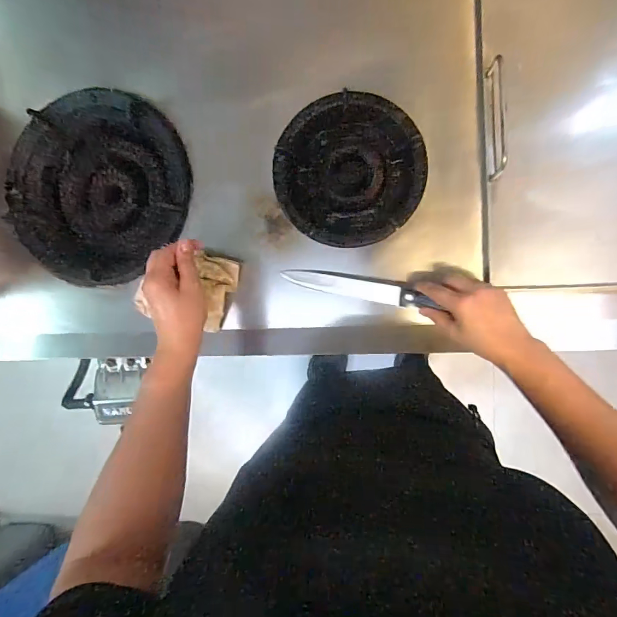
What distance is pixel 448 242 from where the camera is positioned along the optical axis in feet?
1.912

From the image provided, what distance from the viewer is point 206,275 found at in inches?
22.61

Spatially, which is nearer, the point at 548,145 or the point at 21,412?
the point at 548,145

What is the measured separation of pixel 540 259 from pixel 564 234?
4.6cm

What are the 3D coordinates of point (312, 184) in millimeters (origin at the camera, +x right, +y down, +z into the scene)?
(7, -178, 574)

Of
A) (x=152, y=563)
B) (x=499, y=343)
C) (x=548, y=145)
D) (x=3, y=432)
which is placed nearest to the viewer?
(x=152, y=563)

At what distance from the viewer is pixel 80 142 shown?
24.85 inches

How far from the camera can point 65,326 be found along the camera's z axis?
5.427 ft

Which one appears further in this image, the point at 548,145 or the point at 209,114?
the point at 209,114

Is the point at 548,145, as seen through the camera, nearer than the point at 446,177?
Yes

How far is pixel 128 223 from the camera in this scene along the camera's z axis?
65.1 cm

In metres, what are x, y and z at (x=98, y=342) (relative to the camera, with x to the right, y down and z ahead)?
(-0.897, 0.142, 1.793)

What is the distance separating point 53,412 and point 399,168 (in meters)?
1.940

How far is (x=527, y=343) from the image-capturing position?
1.422ft

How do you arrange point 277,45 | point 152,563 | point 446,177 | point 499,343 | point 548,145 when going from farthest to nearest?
point 277,45 → point 446,177 → point 548,145 → point 499,343 → point 152,563

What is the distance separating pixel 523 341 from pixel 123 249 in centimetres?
57.9

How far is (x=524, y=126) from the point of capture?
53.5 centimetres

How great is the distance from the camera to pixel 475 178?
1.891 ft

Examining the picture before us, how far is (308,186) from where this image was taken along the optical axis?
1.883 feet

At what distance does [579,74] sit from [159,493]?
736 mm

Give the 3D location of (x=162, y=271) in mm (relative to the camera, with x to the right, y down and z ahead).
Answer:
(-158, -41, 449)

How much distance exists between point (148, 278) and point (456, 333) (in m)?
0.352

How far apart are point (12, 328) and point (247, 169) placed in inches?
50.93
